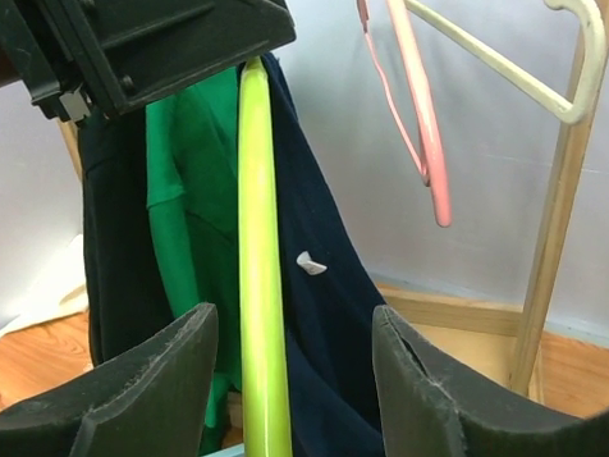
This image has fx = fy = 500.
- Which is farther out, the surface at (46, 60) or the surface at (27, 385)? Use a full sentence.
- Comparing the surface at (27, 385) and the surface at (46, 60), the more distant object is the surface at (27, 385).
- Quick one: depth of the surface at (431, 69) in millimeters? Use a full sentence.
- The estimated depth of the surface at (431, 69) from the camera is 631 mm.
- Say the depth of the surface at (179, 452). Report lengths in millimeters. Use a full sentence.
- The z-distance from the camera to the surface at (179, 452) is 106 mm.
- Looking at this photo, what's the depth of the surface at (302, 295) in millimeters? Use a full sentence.
- The depth at the surface at (302, 295) is 265 mm.
- How far away from the viewer does the surface at (101, 389) sit in millimeters? Use a full sentence.
- The surface at (101, 389) lies at roughly 83 mm from the camera.
